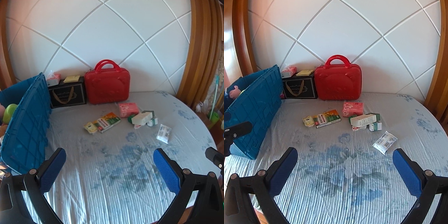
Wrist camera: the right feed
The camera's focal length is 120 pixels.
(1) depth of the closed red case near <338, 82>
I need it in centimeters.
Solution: around 68.0 centimeters
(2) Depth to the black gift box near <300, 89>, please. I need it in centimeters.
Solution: around 77.7 centimeters
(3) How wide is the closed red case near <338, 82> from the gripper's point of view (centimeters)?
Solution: around 29.9 centimeters
